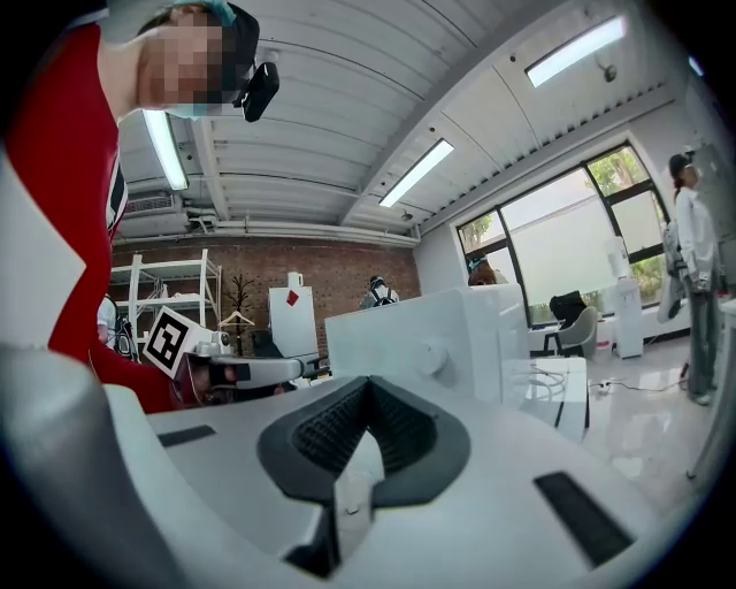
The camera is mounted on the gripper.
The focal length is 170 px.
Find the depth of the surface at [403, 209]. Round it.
299 centimeters
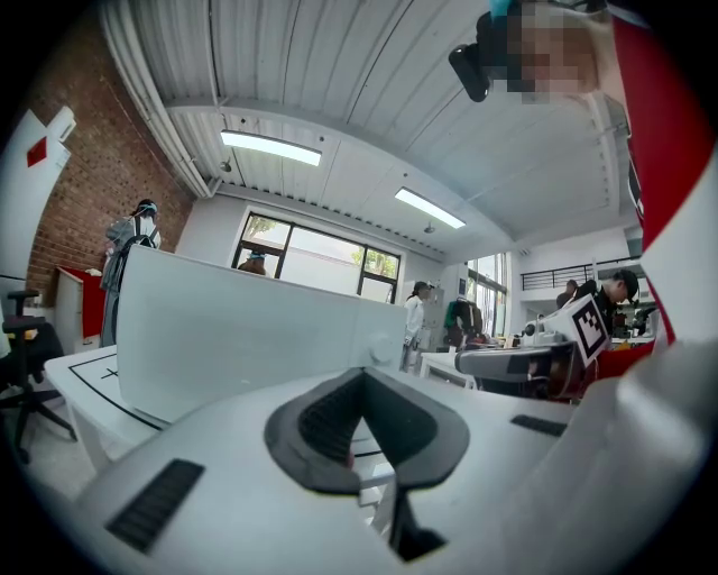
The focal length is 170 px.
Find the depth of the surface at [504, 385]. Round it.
13 centimeters
